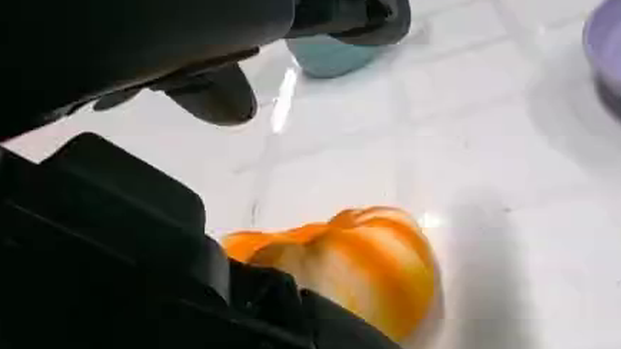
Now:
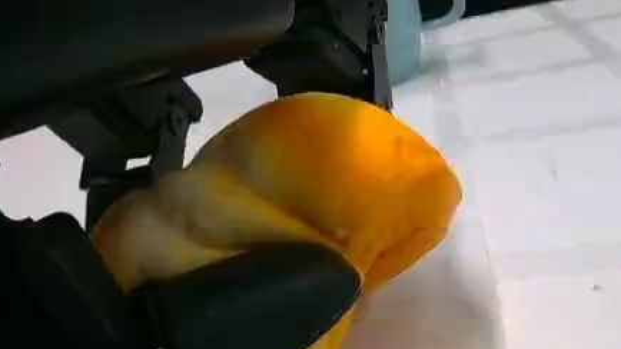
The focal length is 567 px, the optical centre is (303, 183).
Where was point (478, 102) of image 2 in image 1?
[422, 84]
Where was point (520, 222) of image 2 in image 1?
[443, 187]
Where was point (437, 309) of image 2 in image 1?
hidden
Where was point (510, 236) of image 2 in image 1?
[437, 197]
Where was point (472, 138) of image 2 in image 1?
[417, 119]
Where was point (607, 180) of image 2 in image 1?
[499, 151]
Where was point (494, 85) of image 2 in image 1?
[434, 65]
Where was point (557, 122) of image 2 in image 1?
[474, 102]
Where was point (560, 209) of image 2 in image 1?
[468, 175]
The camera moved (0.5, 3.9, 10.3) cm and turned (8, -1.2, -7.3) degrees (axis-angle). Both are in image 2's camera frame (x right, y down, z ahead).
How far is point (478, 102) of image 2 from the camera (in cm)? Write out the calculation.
Match in image 1: (422, 84)
Lens distortion: small
Corrected for the turn = (422, 84) rotated by (-8, 1.2, 7.3) degrees = (439, 180)
Parallax in y = 180 − 102 = 78 px
Pixels from centre = 180 − 183 = -3 px
Depth = (focal length × move down − pixels from centre × move ahead) / parallax = (567 × 3.9 − (-3) × 10.3) / 78 = (2211.3 − (-30.9)) / 78 = 2242.2 / 78 = 28.7 cm
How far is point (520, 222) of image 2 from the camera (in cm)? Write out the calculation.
Match in image 1: (443, 187)
Lens distortion: small
Corrected for the turn = (443, 187) rotated by (-8, 1.2, 7.3) degrees = (451, 286)
Parallax in x = 451 − 520 = -69 px
Pixels from centre = 451 − 303 = 148 px
Depth = (focal length × move right − pixels from centre × move ahead) / parallax = (567 × 0.5 − 148 × 10.3) / (-69) = (283.5 − 1524.4) / (-69) = -1240.9 / (-69) = 18.0 cm
